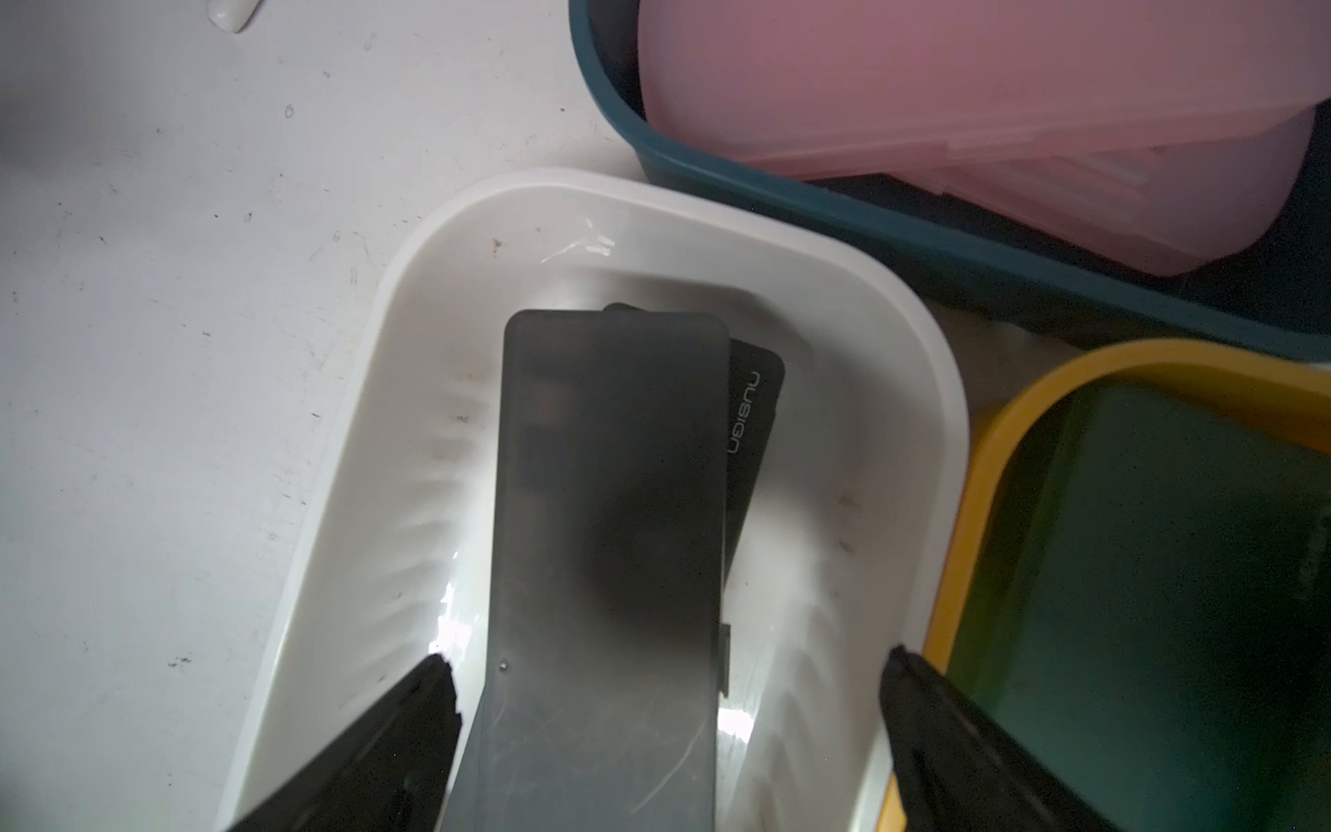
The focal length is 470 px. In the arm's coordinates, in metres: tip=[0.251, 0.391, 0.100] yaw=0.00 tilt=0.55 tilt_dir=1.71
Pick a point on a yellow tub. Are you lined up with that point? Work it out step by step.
Yellow tub: at (1208, 383)
Going straight down, the gripper lands at: (679, 618)
Offset right in the picture ≈ 0.133 m
Offset up in the picture ≈ 0.060 m
Picture right, in the arm's axes = (cos(yaw), sin(yaw)) = (cos(0.00), sin(0.00)) = (1.000, 0.000)
Picture up, in the arm's axes = (-sin(yaw), cos(yaw)) = (0.000, 1.000)
Move = offset right * picture right + offset up * picture up = 0.133 * (1.000, 0.000) + 0.060 * (0.000, 1.000) = (0.133, 0.060) m
New position = tip + move = (0.251, 0.391) + (0.133, 0.060) = (0.384, 0.451) m
Length of the move = sqrt(0.133^2 + 0.060^2) = 0.146 m
Lined up (within 0.02 m)? 0.146 >= 0.02, so no
